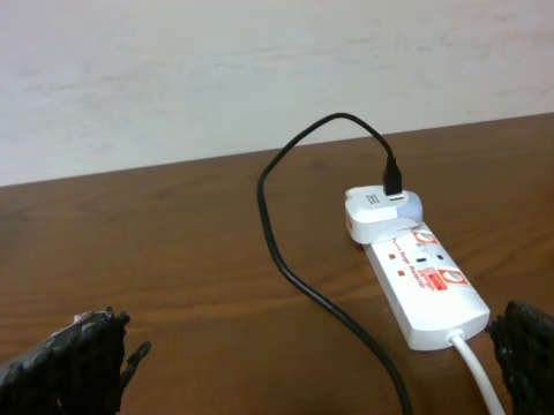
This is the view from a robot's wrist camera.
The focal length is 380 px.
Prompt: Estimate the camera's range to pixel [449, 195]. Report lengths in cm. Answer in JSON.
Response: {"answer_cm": 43.5}

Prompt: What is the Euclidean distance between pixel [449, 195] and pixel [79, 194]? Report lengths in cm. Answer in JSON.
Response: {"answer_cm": 51.2}

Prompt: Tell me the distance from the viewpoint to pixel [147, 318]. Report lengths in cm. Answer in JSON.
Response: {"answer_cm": 33.2}

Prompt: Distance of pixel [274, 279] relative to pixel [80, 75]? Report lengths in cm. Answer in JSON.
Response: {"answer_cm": 42.5}

